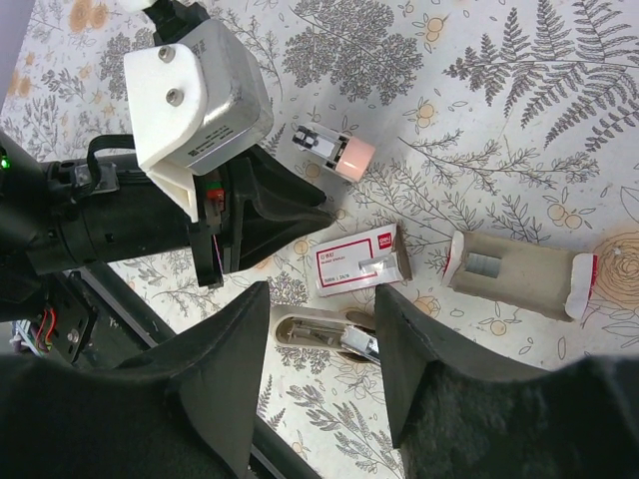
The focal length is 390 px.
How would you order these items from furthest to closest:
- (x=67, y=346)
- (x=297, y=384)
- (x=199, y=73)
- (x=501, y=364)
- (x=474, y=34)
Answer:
(x=67, y=346) → (x=297, y=384) → (x=474, y=34) → (x=199, y=73) → (x=501, y=364)

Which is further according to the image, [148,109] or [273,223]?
[273,223]

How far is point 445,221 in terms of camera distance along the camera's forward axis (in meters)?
0.257

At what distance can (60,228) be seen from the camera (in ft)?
0.597

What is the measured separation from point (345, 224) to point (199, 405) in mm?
231

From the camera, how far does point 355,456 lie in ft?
0.915

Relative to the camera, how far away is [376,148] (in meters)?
0.282

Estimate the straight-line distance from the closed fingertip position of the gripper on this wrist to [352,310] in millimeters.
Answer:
132

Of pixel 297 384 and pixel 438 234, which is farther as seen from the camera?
pixel 297 384

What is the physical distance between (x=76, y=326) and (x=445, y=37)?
45.9cm

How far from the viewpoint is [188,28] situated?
0.454 feet

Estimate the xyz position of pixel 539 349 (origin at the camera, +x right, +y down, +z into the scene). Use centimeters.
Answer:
(12.7, 6.2, 22.8)

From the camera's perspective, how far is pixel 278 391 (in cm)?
31.3

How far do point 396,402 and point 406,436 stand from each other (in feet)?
0.042

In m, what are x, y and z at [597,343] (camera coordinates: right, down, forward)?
(0.153, 0.055, 0.215)

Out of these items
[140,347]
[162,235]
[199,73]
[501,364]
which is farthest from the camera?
[140,347]

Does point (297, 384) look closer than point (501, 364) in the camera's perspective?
No

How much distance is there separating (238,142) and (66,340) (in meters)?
0.422

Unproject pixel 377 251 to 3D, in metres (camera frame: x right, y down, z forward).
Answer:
(0.037, 0.005, 0.262)

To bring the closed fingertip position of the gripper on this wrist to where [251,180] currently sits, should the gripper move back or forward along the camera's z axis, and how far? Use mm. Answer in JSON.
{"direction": "forward", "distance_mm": 35}

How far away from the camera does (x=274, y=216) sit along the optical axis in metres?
0.220

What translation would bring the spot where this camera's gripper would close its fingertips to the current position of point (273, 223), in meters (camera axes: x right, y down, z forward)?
(-0.032, -0.032, 0.104)

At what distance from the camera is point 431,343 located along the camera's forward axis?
86 mm

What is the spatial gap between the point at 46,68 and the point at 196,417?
0.615 m

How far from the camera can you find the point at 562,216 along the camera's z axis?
225 millimetres

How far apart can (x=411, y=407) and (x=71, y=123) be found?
53.8 cm

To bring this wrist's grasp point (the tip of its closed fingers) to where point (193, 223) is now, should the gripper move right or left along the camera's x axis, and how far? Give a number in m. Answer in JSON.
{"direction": "left", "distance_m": 0.059}
